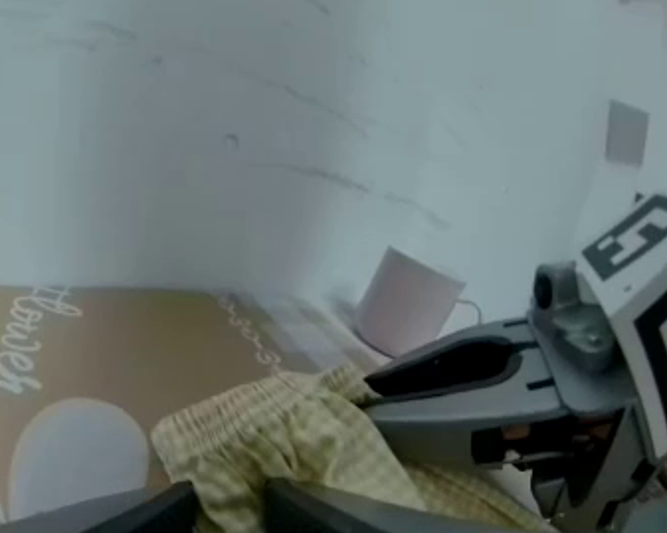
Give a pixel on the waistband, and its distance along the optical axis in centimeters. (236,415), 10.3 centimeters
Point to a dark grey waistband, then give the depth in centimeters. I can't tell, because I don't see any dark grey waistband.
